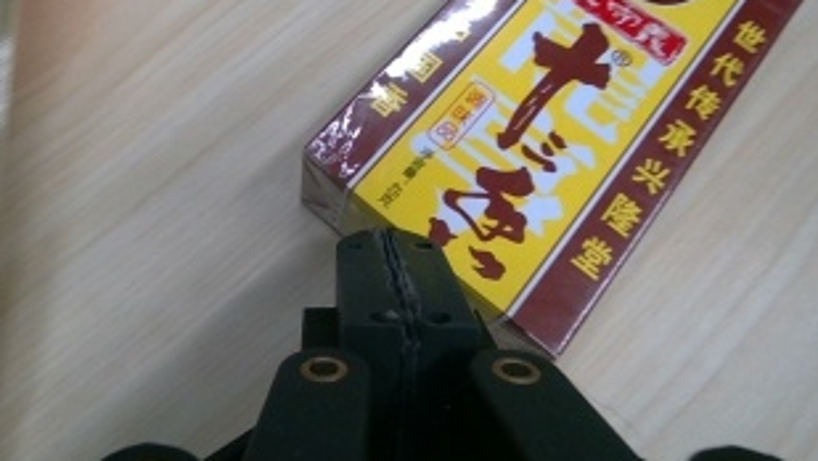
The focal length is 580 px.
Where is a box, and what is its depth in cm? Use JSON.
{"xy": [517, 139], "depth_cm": 11.7}
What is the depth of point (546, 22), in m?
0.125
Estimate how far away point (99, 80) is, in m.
0.139
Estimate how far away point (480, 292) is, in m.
0.103
